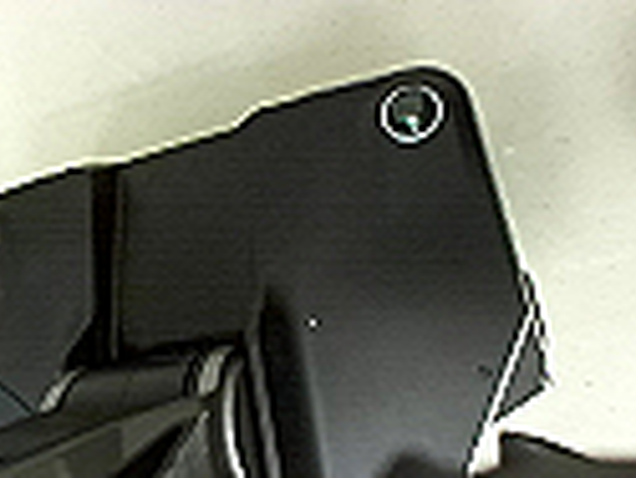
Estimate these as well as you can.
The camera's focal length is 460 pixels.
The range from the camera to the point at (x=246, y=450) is 346 mm.
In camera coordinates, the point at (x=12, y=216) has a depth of 538 mm.
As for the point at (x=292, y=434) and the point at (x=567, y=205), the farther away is the point at (x=567, y=205).
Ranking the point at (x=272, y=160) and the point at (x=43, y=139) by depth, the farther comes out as the point at (x=43, y=139).
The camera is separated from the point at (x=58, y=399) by 373 mm.
